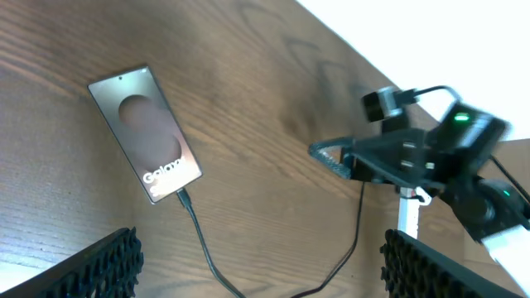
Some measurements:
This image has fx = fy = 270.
1. Relative to the gripper, is the phone at column 131, row 103 on the left? True or false?
True
2. What's the z-distance of the phone at column 131, row 103 from the camera (m)?
0.334 m
